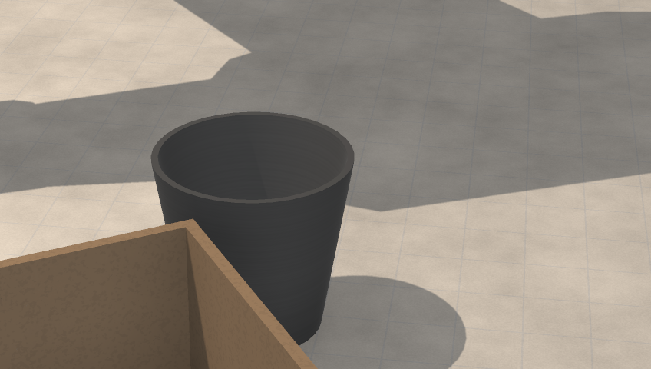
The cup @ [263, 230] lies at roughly 0.607 metres from the camera.
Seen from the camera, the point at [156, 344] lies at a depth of 0.616 metres.
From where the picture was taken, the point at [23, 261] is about 0.571 metres away.
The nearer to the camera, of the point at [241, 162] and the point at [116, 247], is the point at [116, 247].
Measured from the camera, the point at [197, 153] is 0.668 metres away.
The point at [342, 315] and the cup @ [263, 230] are 0.089 metres apart.
